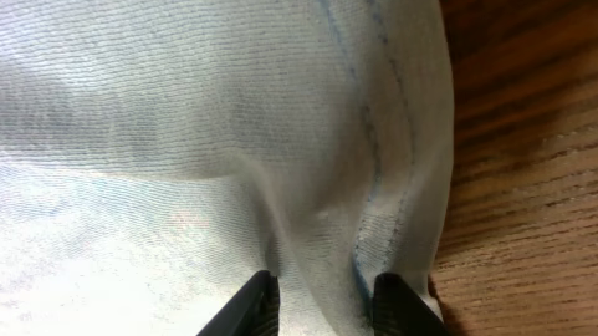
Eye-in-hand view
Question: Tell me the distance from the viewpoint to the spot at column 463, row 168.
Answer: approximately 7.2 cm

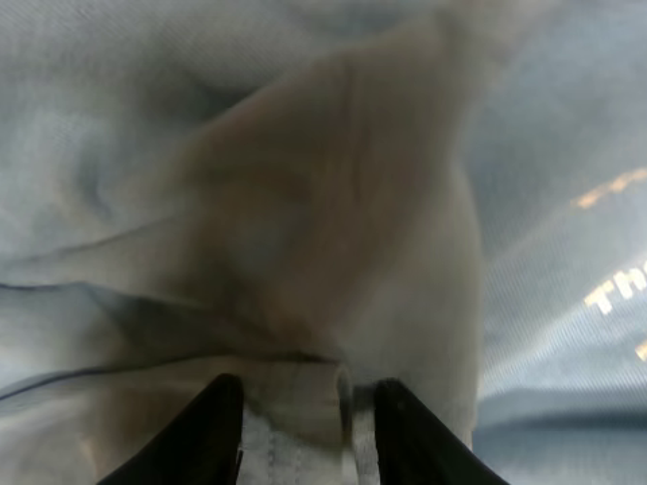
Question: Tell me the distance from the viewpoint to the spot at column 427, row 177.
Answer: approximately 9.2 cm

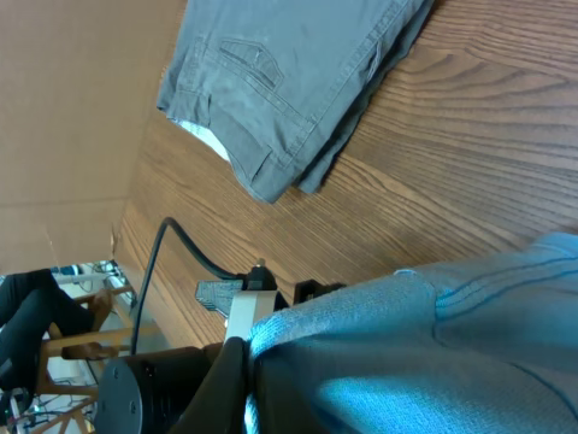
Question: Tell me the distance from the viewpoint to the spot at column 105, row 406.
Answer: approximately 23.1 cm

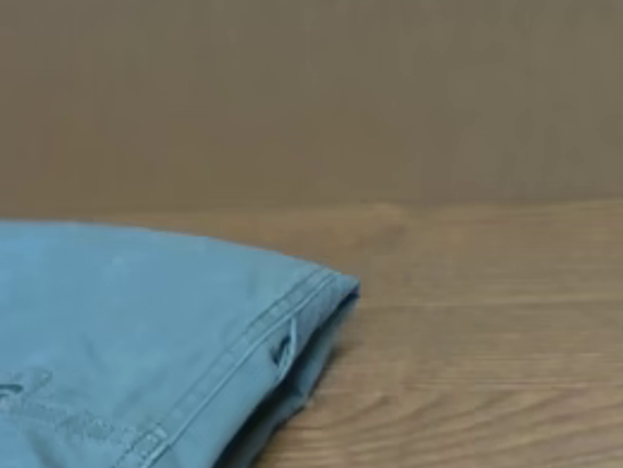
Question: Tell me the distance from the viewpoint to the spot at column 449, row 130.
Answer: approximately 58.1 cm

